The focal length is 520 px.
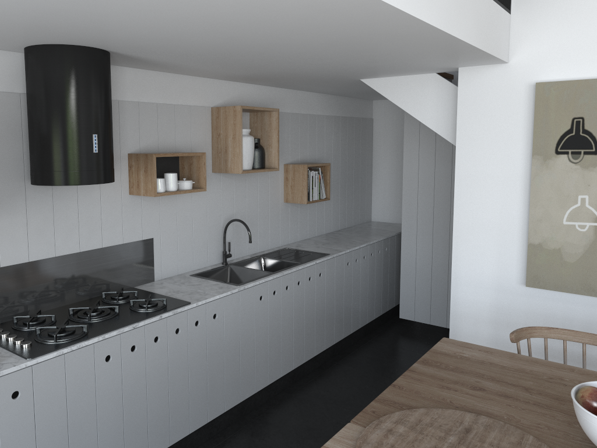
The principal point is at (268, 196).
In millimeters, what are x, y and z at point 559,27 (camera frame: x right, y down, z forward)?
(1670, -968, 2959)

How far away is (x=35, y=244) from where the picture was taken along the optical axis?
2798mm

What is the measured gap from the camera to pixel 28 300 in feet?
9.14

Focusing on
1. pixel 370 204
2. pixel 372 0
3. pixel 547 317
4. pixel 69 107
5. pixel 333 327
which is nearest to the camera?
pixel 372 0

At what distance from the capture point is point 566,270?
299 centimetres

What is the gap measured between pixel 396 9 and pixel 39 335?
2145 mm

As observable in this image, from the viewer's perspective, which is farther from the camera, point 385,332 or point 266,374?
point 385,332

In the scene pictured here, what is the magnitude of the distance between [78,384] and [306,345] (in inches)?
79.0

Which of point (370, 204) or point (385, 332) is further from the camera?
point (370, 204)

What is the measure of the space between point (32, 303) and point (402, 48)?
7.80ft

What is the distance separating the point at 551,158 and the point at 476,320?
1.14 metres

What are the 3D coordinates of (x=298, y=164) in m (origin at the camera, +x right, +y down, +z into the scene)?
(0.27, -0.29, 4.57)

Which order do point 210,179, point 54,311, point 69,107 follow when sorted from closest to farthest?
1. point 69,107
2. point 54,311
3. point 210,179

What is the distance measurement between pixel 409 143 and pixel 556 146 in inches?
74.2

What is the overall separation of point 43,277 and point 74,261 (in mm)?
201

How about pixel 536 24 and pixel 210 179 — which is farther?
pixel 210 179

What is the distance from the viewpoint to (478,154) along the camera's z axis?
3288 millimetres

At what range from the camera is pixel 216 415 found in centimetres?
321

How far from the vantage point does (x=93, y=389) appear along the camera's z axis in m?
2.48

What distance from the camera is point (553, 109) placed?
2.96 meters

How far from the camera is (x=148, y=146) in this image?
337cm

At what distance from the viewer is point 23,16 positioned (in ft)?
6.26

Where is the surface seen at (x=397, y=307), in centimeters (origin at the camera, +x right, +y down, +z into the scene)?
(135, 116, 540)
